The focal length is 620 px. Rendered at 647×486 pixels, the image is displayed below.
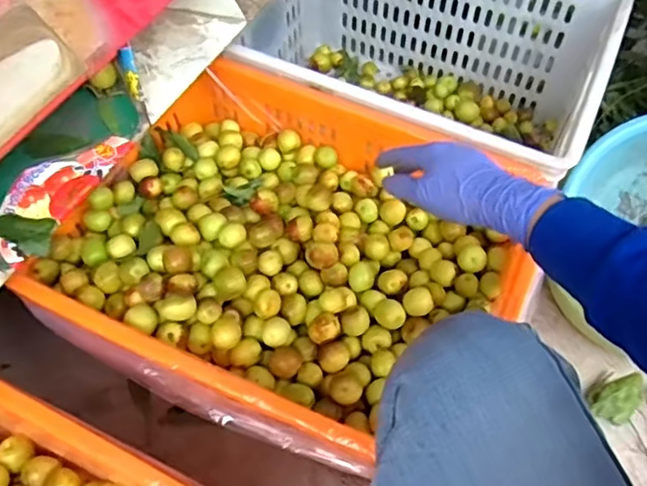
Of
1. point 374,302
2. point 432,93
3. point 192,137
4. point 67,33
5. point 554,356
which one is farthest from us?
point 432,93

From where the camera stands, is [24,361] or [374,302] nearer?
[374,302]

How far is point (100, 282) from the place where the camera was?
67.7cm

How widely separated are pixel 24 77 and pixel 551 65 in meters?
0.788

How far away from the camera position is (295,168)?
2.610 feet

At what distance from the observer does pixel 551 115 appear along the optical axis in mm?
1061

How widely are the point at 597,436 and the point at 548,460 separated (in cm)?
4.7

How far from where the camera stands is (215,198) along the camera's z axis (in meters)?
0.763

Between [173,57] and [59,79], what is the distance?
18.2cm

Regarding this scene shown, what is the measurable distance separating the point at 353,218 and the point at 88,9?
14.15 inches

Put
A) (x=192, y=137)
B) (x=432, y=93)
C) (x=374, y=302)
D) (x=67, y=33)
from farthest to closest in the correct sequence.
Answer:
(x=432, y=93)
(x=192, y=137)
(x=374, y=302)
(x=67, y=33)

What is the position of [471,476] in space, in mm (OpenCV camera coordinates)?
(77, 122, 318)

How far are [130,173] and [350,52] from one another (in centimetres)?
53.6

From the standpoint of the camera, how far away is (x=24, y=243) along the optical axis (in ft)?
1.880

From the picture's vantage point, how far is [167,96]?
685 mm

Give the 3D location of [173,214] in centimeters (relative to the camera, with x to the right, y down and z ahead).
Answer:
(-17.1, -3.3, 71.4)

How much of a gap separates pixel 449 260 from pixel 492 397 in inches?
15.66

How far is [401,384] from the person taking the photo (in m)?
0.356

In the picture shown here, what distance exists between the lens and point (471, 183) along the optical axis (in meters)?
0.437

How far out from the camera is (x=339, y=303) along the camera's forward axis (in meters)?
0.660

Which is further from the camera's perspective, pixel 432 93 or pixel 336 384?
pixel 432 93

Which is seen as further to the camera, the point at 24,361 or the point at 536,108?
the point at 536,108

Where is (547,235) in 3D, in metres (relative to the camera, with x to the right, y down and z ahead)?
(0.151, -0.005, 0.405)
